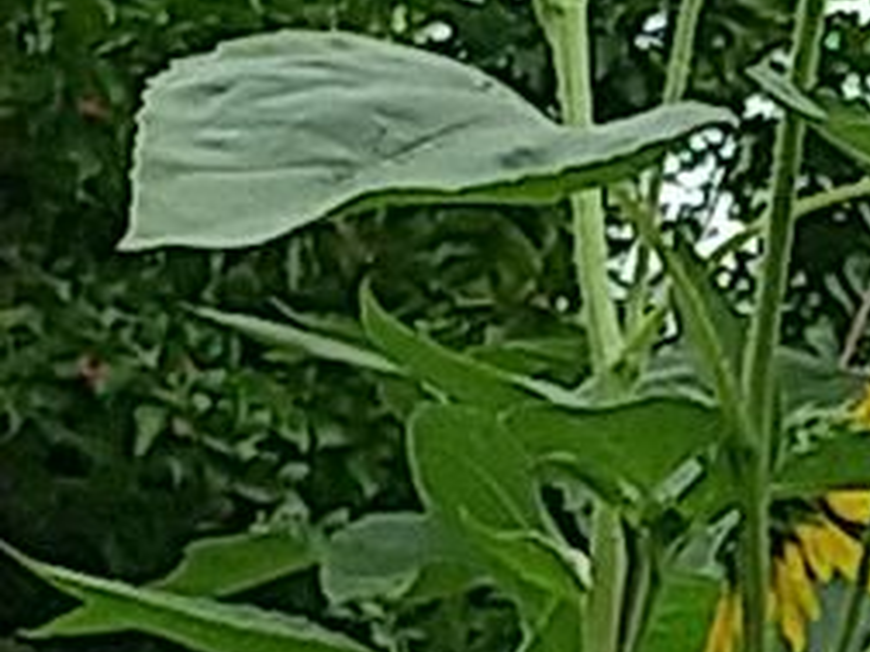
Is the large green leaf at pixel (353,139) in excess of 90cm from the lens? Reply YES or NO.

YES

